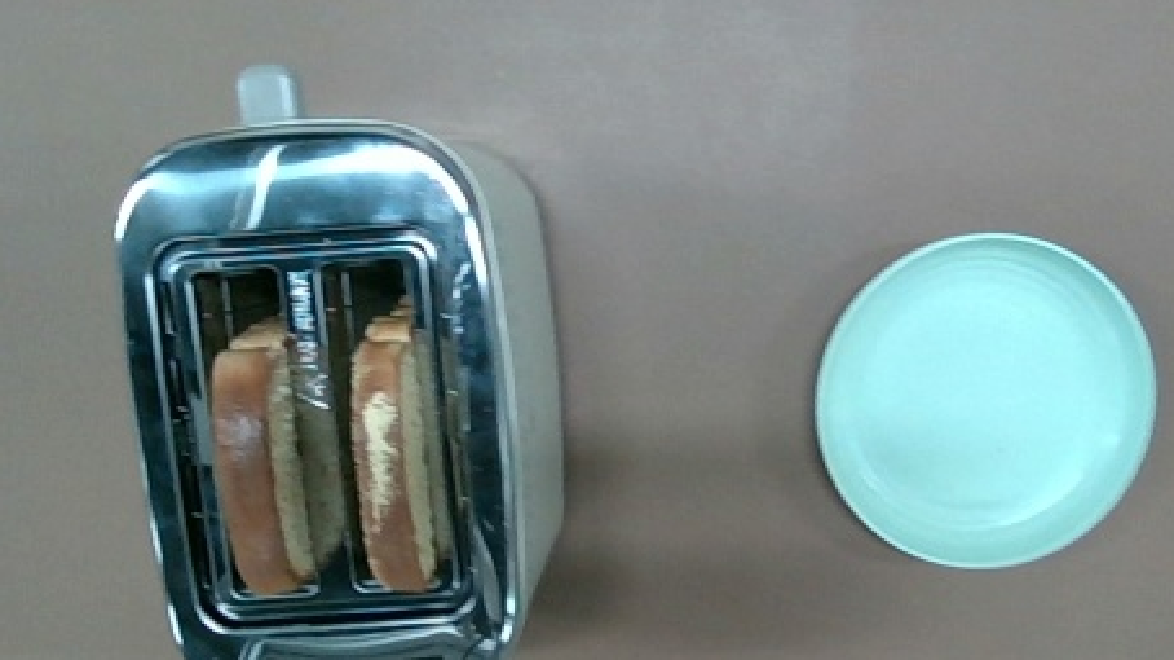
> Want the pale mint-green plate near [986, 386] farther from the image centre? Push it from which side, right or left?
left
> If the toaster were shoved to the right across the picture, would it head toward the middle or the edge?
the middle
